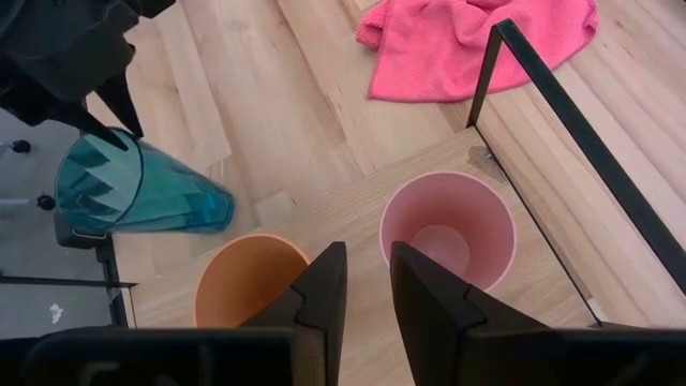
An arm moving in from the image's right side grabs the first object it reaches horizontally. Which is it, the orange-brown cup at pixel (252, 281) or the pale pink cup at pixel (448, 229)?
The pale pink cup.
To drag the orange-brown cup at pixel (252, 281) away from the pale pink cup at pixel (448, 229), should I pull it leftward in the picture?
Yes.
